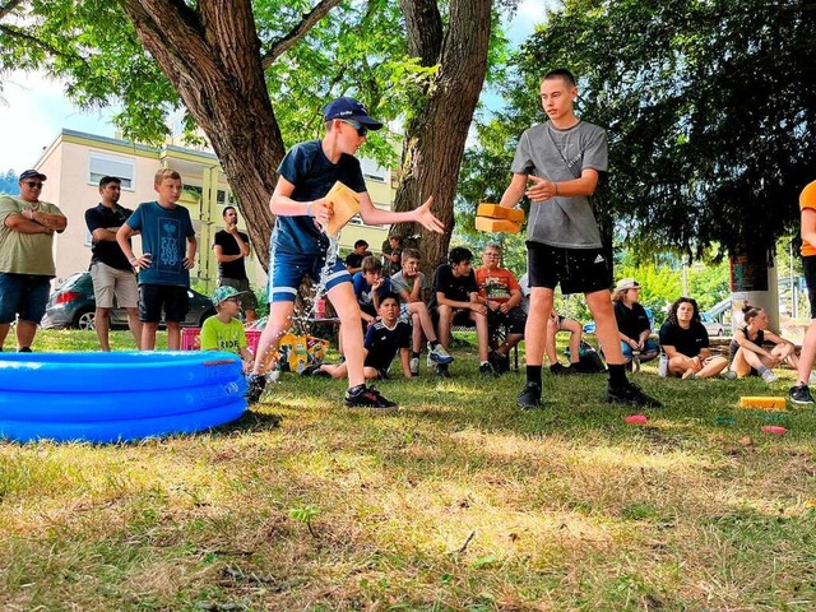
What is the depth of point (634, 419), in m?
3.73
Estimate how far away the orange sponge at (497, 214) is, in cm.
411.3
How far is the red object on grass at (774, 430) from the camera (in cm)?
344.3
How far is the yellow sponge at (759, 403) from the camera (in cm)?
437.9
